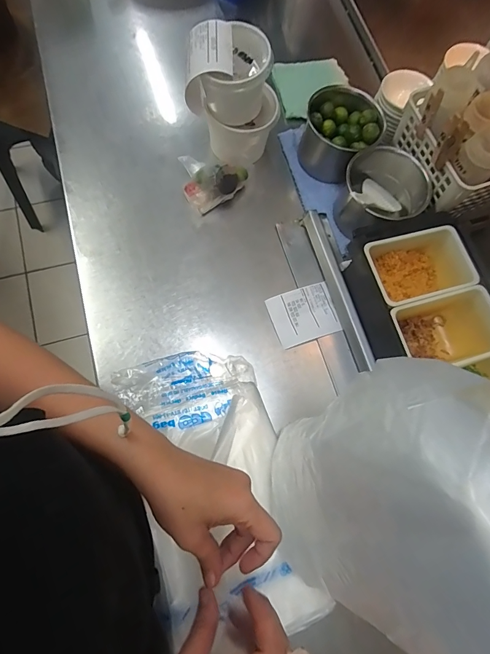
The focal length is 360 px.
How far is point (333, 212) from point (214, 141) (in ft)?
0.71

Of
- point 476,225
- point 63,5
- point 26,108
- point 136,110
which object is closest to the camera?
point 476,225

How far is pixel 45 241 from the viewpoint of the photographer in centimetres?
138.9

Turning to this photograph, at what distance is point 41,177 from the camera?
1.41 m

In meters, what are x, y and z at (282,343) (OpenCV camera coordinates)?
(0.052, 0.023, 0.495)

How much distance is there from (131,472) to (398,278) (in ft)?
1.33

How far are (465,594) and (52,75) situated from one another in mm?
826

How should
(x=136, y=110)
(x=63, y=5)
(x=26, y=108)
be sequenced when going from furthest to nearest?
(x=26, y=108), (x=63, y=5), (x=136, y=110)

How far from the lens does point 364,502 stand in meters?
0.24

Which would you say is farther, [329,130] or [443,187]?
[329,130]

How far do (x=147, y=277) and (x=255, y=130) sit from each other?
10.36 inches

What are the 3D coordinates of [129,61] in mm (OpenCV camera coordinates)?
(-204, -472, 631)

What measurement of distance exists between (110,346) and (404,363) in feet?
1.23

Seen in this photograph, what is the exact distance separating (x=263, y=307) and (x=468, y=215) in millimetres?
301

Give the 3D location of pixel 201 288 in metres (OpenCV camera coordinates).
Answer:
(-0.063, -0.056, 0.516)

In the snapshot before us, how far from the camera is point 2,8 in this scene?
2.538 ft

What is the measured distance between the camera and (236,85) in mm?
438

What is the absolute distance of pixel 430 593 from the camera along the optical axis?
0.19m

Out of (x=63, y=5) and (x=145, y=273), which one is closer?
(x=145, y=273)

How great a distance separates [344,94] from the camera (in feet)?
1.80

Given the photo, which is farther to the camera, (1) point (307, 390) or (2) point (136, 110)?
(2) point (136, 110)

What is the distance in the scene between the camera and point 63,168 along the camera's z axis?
1.837ft

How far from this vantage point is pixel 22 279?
1.36 meters
